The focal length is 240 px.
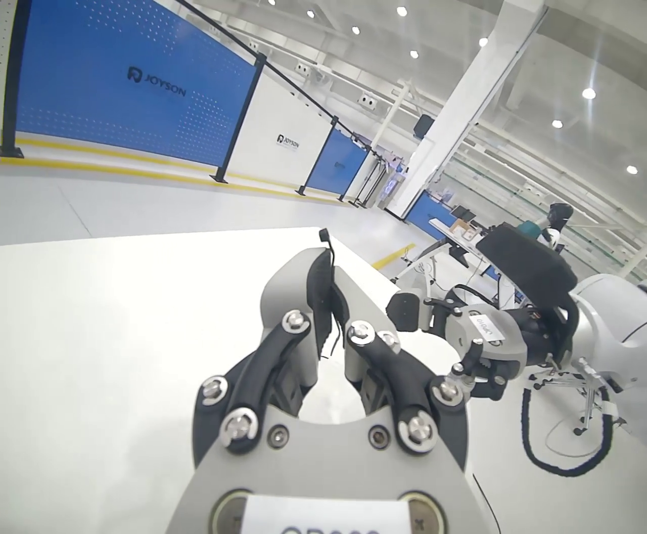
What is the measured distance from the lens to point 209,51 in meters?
1.627

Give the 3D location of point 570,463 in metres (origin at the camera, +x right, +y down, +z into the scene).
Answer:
(1.745, 1.430, 1.518)

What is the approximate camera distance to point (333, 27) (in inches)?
192.06

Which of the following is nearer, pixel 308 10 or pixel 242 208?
pixel 242 208

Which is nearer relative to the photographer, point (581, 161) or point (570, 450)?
point (570, 450)

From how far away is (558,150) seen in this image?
459.0 centimetres

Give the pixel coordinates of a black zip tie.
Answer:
(324,234)

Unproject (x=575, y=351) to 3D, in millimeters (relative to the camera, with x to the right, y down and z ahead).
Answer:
(218, 76, 199)

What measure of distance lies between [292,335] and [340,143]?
3.883 metres

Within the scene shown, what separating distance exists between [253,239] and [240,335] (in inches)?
10.87

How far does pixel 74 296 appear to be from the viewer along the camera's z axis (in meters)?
0.244

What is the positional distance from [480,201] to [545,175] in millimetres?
1284

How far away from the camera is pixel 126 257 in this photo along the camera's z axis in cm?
32.1

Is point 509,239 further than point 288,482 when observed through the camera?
Yes

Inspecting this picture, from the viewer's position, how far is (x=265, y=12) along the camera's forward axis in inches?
190.70

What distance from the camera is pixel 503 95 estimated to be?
454.1 centimetres

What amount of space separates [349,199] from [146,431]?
4907 millimetres

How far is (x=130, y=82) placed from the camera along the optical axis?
1404 millimetres
